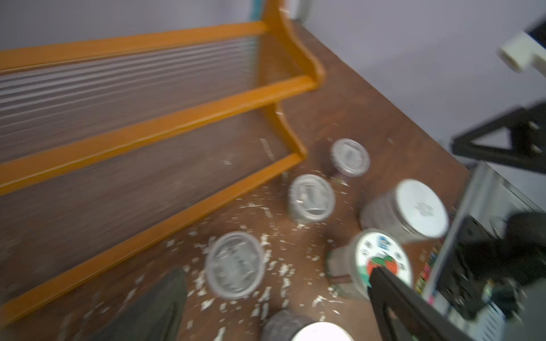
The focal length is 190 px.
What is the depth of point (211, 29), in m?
0.278
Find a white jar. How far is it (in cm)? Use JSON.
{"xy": [406, 212], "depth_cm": 27.6}
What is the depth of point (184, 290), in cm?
10.2
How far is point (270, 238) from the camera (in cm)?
31.3
